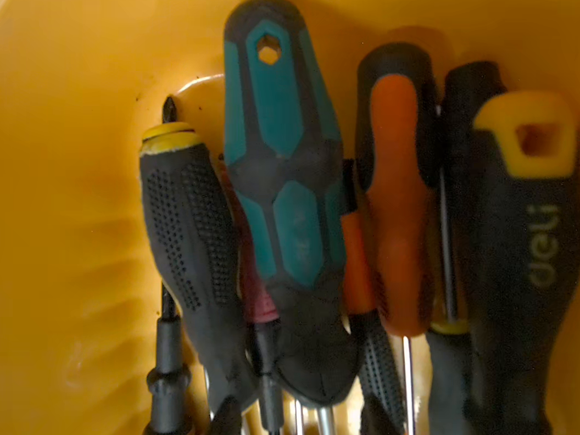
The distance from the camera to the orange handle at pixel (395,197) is 108 mm.
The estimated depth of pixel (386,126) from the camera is 103 mm.
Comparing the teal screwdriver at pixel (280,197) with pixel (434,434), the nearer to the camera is the teal screwdriver at pixel (280,197).
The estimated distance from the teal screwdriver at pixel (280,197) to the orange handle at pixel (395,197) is 37 mm.
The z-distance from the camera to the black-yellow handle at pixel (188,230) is 102 mm.
